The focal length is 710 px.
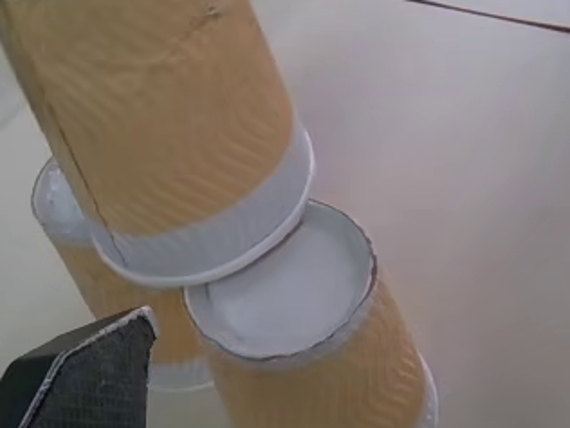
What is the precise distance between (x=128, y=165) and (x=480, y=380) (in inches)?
5.78

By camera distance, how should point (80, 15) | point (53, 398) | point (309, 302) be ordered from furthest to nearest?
point (309, 302) > point (80, 15) > point (53, 398)

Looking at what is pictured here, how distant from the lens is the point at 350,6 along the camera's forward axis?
0.394 meters

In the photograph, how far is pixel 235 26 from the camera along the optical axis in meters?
0.159

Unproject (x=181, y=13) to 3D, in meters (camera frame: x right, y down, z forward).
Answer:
(-0.021, -0.040, 0.148)

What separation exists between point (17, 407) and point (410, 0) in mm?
362

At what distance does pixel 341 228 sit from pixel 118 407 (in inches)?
4.44

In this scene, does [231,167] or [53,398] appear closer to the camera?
[53,398]

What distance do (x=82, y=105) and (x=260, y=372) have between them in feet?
0.254

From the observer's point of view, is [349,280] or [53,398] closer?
[53,398]

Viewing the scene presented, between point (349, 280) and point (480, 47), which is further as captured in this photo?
point (480, 47)

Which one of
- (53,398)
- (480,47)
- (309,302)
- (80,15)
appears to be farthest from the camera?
(480,47)

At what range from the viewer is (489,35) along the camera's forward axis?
14.13 inches

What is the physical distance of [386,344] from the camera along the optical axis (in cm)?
19.5

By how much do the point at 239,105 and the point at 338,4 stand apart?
254 mm

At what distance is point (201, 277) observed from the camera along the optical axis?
0.588ft

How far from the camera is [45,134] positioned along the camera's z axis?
16.8 cm

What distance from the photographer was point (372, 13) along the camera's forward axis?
0.387 metres

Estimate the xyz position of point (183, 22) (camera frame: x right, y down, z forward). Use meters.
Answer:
(-0.021, -0.039, 0.149)

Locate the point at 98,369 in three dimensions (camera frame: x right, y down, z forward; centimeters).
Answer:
(-2.2, 1.8, 8.4)

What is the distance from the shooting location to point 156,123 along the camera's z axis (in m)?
0.157

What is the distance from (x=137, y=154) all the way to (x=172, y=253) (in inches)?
1.11

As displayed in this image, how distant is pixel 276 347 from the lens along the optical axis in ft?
0.574
